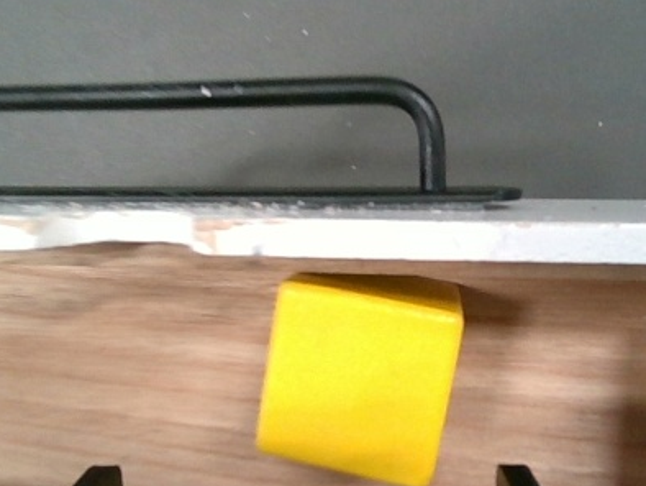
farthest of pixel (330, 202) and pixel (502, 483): Pixel (330, 202).
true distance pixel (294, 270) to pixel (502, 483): 0.099 m.
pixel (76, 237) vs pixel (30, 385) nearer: Pixel (76, 237).
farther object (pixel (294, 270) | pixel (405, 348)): Pixel (294, 270).
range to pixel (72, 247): 0.165 m.
